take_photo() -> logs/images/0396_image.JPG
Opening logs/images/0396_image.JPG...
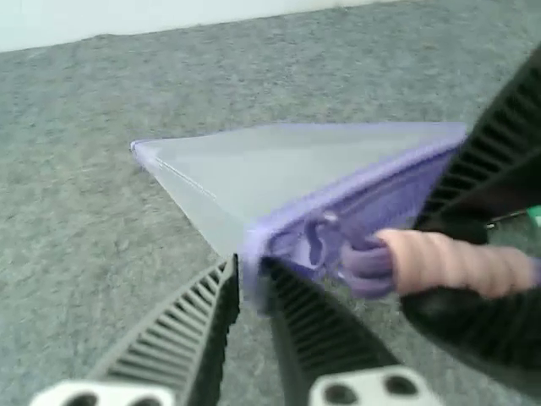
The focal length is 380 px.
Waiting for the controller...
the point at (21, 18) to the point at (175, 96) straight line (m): 0.196
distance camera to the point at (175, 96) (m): 0.374
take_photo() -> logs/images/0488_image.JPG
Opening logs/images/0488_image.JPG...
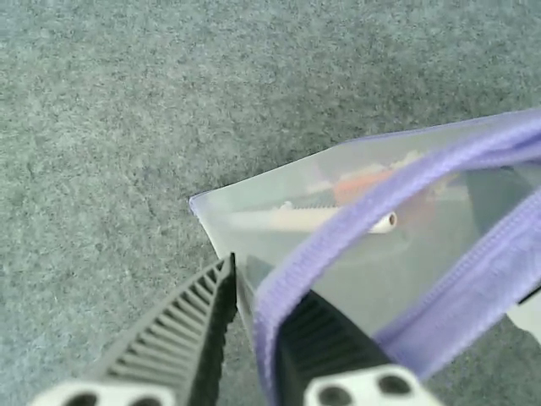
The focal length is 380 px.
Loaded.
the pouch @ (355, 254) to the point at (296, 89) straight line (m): 0.141
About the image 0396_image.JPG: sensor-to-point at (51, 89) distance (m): 0.386
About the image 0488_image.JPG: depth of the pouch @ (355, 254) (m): 0.288
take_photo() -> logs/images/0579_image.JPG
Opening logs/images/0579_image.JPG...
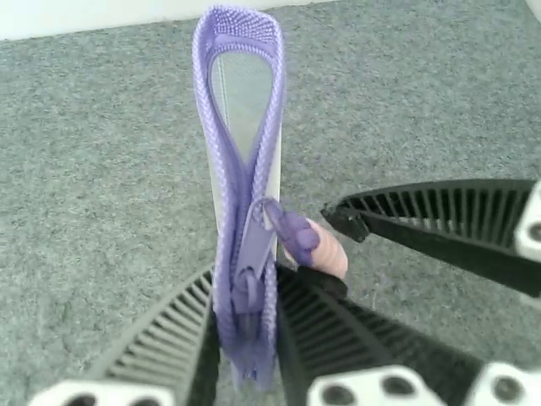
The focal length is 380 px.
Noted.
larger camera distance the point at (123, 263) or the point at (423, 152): point at (423, 152)
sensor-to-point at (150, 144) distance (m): 0.358
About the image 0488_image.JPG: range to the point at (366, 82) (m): 0.323
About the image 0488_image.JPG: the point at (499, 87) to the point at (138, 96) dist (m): 0.310
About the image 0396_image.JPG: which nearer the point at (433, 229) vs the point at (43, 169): point at (433, 229)
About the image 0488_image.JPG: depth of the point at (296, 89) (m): 0.313
